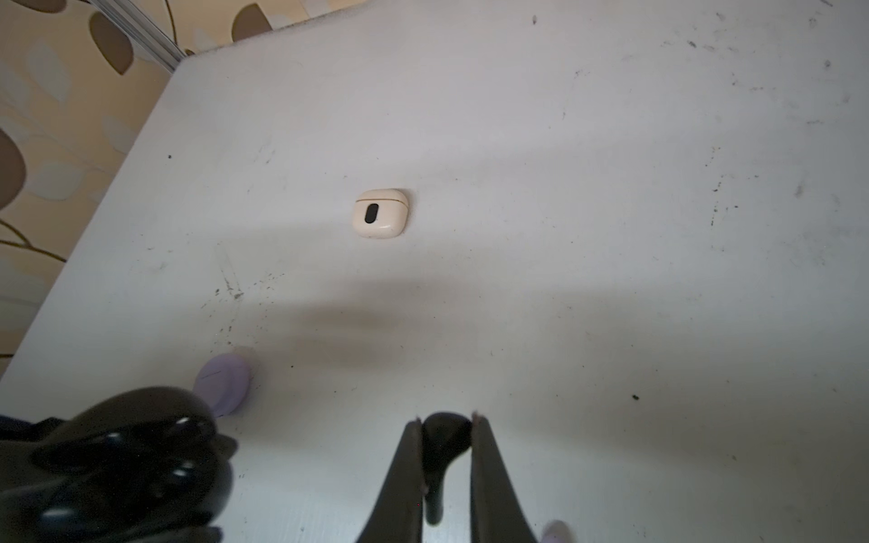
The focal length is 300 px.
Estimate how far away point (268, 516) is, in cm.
22.7
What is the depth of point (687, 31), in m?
0.283
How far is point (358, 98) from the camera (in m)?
0.383
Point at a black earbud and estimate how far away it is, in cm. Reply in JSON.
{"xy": [440, 473], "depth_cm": 8.7}
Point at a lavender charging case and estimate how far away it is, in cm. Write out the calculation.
Pixel: (225, 383)
Opposite edges: (209, 360), (244, 400)
Size in pixels = sqrt((244 - 209)^2 + (400 - 360)^2) = 53 px
Actual size ≈ 4.7 cm
Distance from the camera = focal length * actual size / size in pixels = 300 * 4.7 / 53 = 26.6 cm
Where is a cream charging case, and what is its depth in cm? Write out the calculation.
Pixel: (381, 213)
Opposite edges: (353, 214), (408, 214)
Size in pixels = 408 - 353 = 55 px
Actual size ≈ 5.2 cm
Distance from the camera = focal length * actual size / size in pixels = 300 * 5.2 / 55 = 28.4 cm
